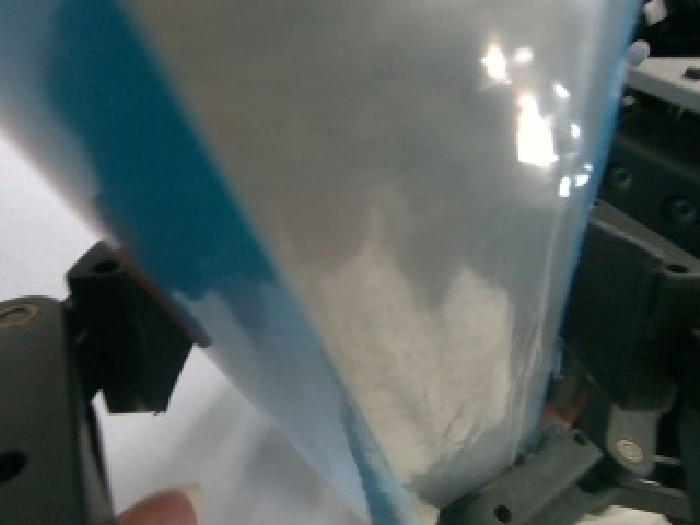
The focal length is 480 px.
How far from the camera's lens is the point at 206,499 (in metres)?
0.177

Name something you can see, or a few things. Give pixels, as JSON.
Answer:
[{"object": "tube", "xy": [340, 239]}]

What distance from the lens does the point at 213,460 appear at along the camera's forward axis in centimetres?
18.7

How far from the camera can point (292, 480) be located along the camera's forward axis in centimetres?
22.2

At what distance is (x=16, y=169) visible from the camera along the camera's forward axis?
0.165m

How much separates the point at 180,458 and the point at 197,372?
0.035 meters

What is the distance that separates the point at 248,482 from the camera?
0.651ft

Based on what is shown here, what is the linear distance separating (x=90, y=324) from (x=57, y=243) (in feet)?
0.369

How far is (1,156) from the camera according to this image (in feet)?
0.532

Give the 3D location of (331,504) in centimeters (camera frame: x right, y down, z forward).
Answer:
(-0.9, 12.2, 23.9)

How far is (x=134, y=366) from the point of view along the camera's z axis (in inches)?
3.09

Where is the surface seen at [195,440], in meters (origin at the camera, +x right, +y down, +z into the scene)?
(-0.060, 0.069, 0.183)

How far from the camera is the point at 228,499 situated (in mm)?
186

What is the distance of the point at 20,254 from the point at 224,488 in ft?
0.373
